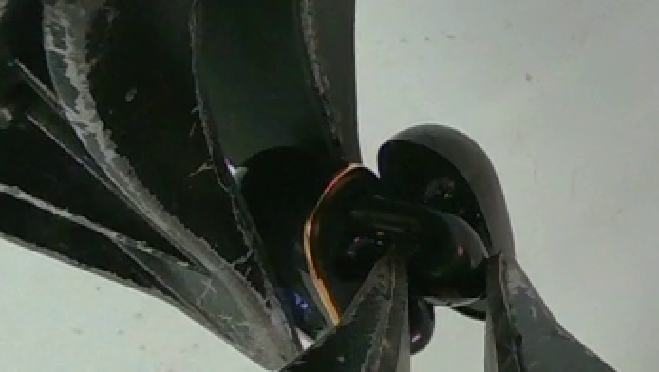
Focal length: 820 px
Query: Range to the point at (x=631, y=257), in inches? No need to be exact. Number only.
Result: 20
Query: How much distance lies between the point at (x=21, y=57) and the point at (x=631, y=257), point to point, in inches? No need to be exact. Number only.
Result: 18
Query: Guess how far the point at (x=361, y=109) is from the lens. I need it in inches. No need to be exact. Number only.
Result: 17
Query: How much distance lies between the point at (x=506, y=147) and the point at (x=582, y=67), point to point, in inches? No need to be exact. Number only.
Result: 3
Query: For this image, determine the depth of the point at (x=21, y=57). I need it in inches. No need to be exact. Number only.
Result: 5
